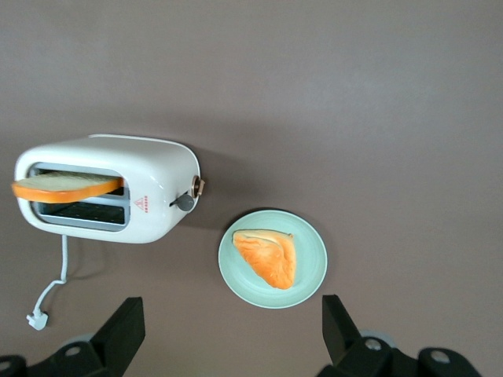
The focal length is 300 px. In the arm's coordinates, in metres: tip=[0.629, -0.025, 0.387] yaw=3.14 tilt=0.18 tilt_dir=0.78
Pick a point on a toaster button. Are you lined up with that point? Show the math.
Toaster button: pixel (185, 202)
Going straight down, the gripper lands at: (277, 163)
Gap right in the picture ≈ -0.122 m
Gap up in the picture ≈ -0.031 m
Picture right, in the arm's axes = (cos(yaw), sin(yaw)) = (cos(3.14), sin(3.14)) = (-1.000, 0.002)
Picture up, in the arm's axes = (-sin(yaw), cos(yaw)) = (-0.002, -1.000)
Move = gap right × picture right + gap up × picture up = -0.122 × (-1.000, 0.002) + (-0.031) × (-0.002, -1.000) = (0.122, 0.031) m
Goal = tip + move = (0.629, -0.025) + (0.122, 0.031) = (0.751, 0.006) m
Distance to move = √(0.122² + 0.031²) = 0.126 m
Lined up (within 0.02 m)? 0.126 ≥ 0.02, so no
